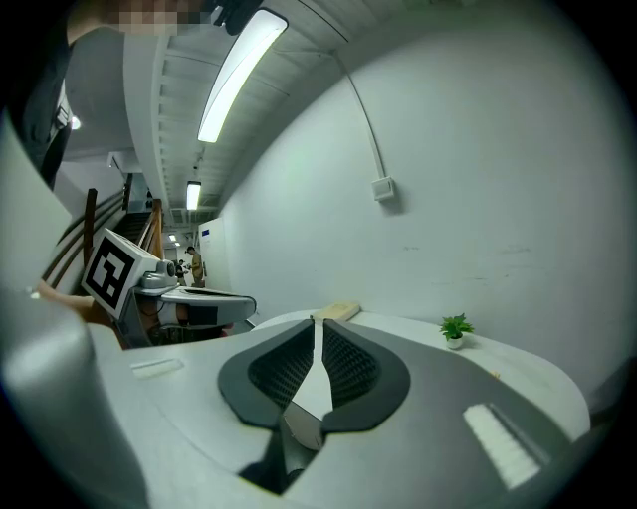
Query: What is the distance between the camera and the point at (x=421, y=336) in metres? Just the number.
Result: 0.439
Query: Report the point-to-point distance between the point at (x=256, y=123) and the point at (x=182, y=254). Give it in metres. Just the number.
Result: 4.577
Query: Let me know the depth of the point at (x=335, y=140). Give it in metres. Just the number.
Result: 0.748
